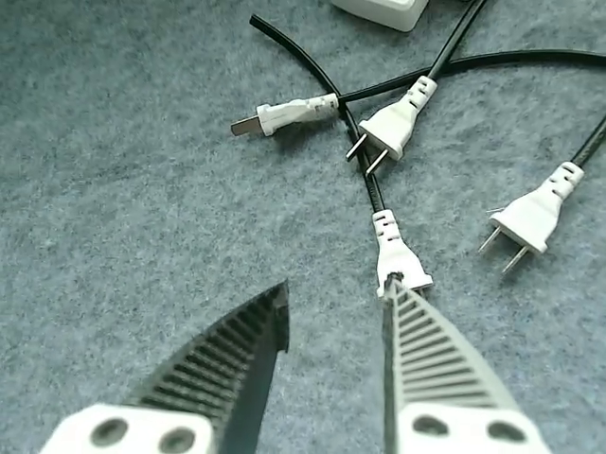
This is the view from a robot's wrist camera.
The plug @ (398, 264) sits 18.4 centimeters from the camera.
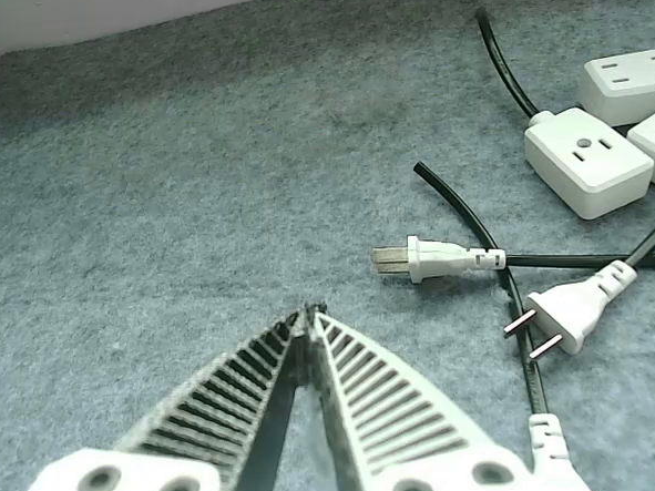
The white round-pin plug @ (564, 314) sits 17.7 centimeters from the camera.
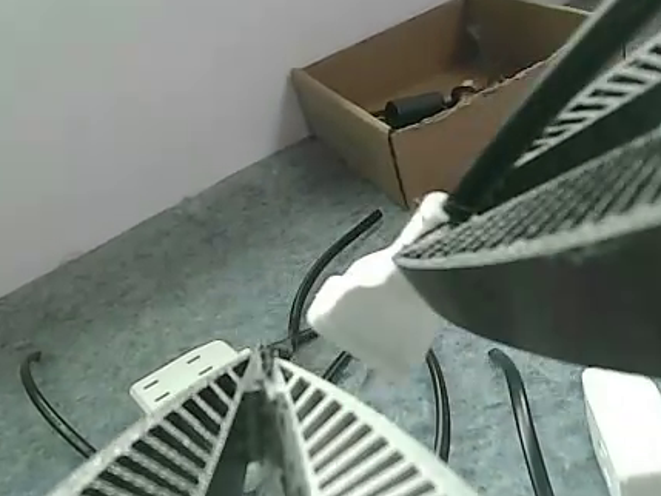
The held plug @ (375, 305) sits 13.4 centimeters from the camera.
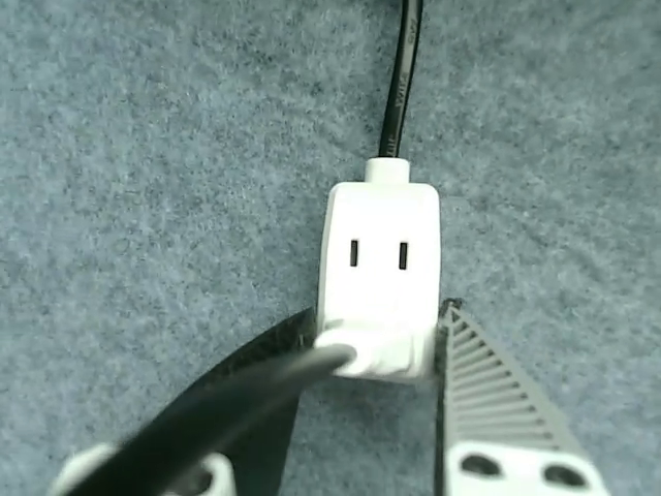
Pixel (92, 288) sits 15.7 centimeters from the camera.
